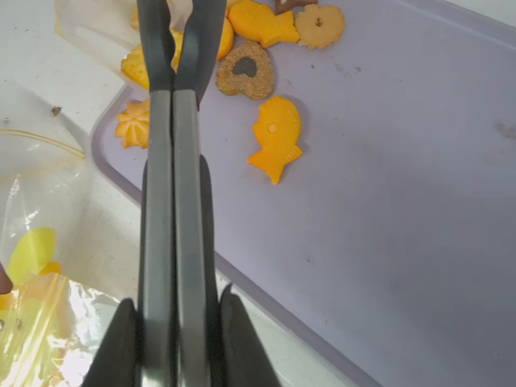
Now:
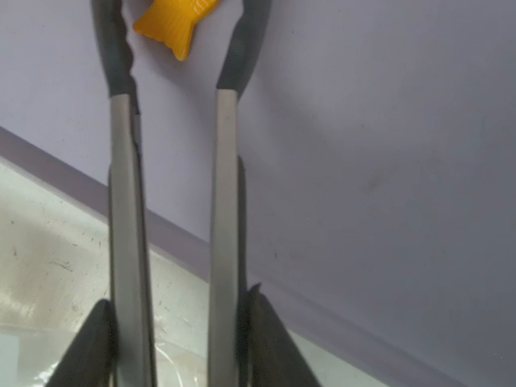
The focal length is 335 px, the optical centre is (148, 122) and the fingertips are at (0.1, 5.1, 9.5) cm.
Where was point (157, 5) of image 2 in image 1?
[263, 151]
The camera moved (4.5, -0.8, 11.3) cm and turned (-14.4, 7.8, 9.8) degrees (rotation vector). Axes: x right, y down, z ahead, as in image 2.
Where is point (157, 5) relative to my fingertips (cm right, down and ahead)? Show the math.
Match in image 1: (263, 151)
Lens distortion: small
With the camera's turn undone = (263, 151) rotated by (14.4, -7.8, -9.8) degrees = (211, 51)
Shift in x = 211 − 157 = 54 px
Pixels from centre = 211 − 148 = 63 px
Depth = (focal length × move right − pixels from centre × move ahead) ÷ shift = (335 × 4.5 − 63 × 11.3) ÷ 54 = (1507.5 − 711.9) ÷ 54 = 795.6 ÷ 54 = 14.7 cm
Right of the camera ≈ 0.4 cm
Down from the camera ≈ -4.8 cm
Offset = (right, down, depth) − fingertips = (0.4, -4.8, 14.7) − (0.1, 5.1, 9.5) = (0.3, -9.9, 5.2) cm
Between the fingers? no
